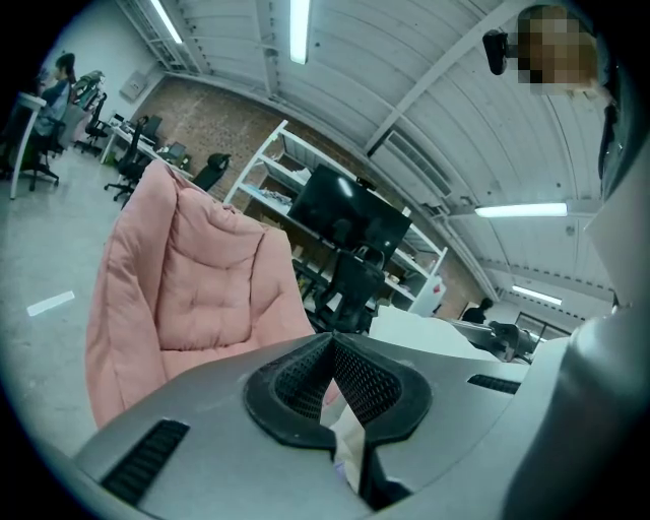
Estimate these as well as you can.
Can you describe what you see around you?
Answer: I'm in a large, office-like room with a white beamed ceiling, long lights and a brick wall. A padded pink chair is close by, with white shelving and a big dark screen behind it. There are desks and black office chairs further back, and a few people around the room.
Pick the farther one: the surface at x=364, y=235 or the surface at x=240, y=166.
Answer: the surface at x=240, y=166
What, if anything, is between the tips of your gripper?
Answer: Something pale and thin, maybe paper or cloth; I can't tell if it's gripped.
I wonder if the surface at x=313, y=186 is further away from the camera than the armchair near x=194, y=296. True or false?
Answer: true
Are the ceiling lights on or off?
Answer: The ceiling lights are on.
